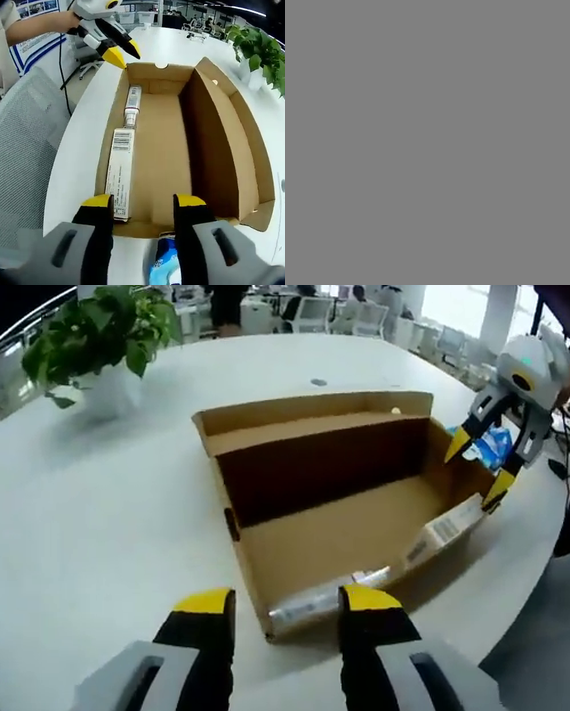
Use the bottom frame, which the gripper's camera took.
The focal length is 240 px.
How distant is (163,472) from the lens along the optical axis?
0.310 m

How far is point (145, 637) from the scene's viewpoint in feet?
0.566

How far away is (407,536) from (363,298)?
354.7 centimetres

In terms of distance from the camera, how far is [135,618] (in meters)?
0.183

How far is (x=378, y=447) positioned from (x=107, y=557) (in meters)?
0.356

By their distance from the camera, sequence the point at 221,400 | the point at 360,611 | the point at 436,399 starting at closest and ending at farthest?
the point at 360,611 < the point at 221,400 < the point at 436,399

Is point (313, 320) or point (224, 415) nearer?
point (224, 415)

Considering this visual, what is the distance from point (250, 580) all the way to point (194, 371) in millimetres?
629

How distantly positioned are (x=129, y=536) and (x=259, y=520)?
160 millimetres

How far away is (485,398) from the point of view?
7.29 inches

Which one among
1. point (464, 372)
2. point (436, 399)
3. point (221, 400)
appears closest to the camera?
point (221, 400)

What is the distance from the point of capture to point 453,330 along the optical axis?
2812 mm

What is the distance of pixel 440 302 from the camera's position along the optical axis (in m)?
2.969

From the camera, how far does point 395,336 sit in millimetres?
3031

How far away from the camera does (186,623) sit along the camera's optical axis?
0.075 m

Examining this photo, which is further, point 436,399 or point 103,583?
point 436,399

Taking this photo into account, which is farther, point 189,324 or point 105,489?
point 189,324

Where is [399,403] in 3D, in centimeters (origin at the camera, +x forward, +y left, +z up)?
(33.6, -18.5, 15.0)

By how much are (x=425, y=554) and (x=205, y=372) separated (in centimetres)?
62.8

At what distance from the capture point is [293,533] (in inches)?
10.10

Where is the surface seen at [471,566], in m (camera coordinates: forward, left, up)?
(0.228, -0.233, -0.092)

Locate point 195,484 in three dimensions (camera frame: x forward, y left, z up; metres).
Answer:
(0.298, 0.116, 0.016)

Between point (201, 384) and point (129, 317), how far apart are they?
0.818 feet
